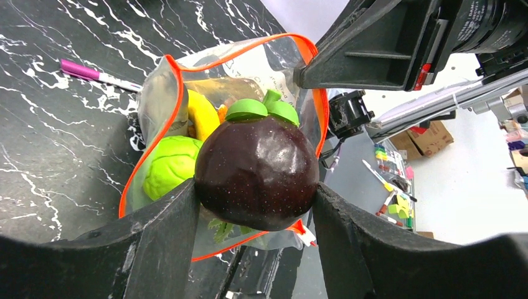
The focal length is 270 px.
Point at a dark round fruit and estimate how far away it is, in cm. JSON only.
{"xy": [257, 166], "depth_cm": 11.2}
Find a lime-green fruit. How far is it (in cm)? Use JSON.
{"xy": [171, 169], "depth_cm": 21.1}
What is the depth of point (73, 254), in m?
0.049
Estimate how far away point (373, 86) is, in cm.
19.7
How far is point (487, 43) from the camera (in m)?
0.218
